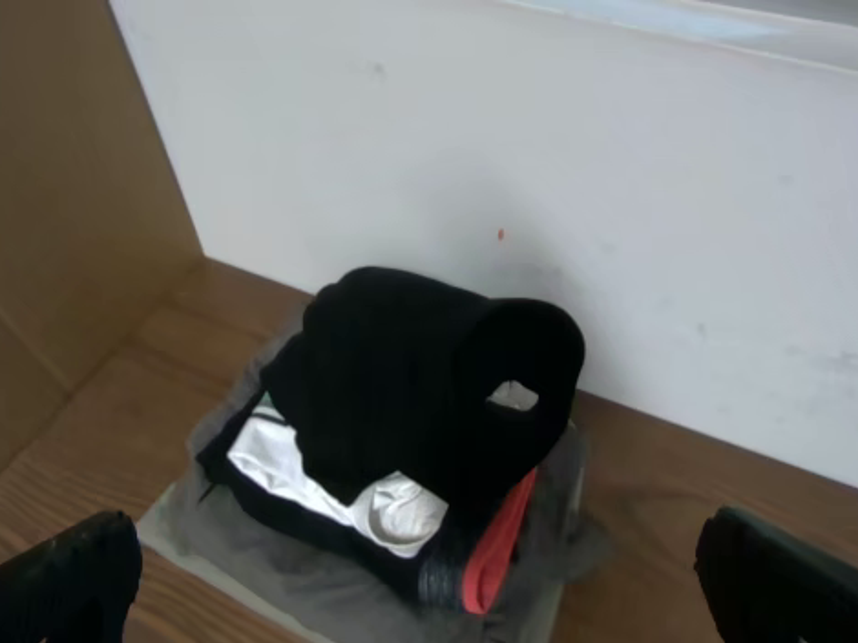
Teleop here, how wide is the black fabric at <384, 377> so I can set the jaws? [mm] about 224 mm
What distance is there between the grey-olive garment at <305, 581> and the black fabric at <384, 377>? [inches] about 6.3 in
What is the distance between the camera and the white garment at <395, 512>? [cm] about 43.0 cm
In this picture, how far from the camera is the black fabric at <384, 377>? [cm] about 44.3 cm
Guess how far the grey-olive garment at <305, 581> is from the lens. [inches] about 17.0 in
